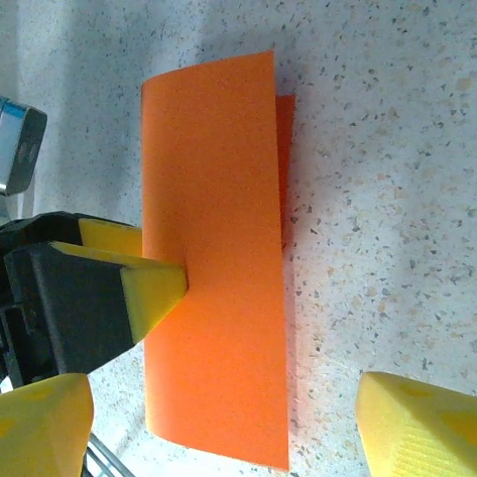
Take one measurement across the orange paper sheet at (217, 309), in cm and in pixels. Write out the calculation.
Physical size ≈ 19.2 cm
Edge pixels: (217, 62), (217, 453)
Size in pixels = 453 − 62 = 391 px
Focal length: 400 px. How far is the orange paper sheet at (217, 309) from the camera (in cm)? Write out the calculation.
Depth = focal length × physical size ÷ size in pixels = 400 × 19.2 ÷ 391 = 19.6 cm
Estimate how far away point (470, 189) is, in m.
0.131
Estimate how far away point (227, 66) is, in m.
0.179
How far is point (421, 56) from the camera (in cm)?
13.8
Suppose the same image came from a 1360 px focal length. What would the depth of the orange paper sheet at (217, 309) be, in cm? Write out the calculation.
Depth = focal length × physical size ÷ size in pixels = 1360 × 19.2 ÷ 391 = 66.8 cm
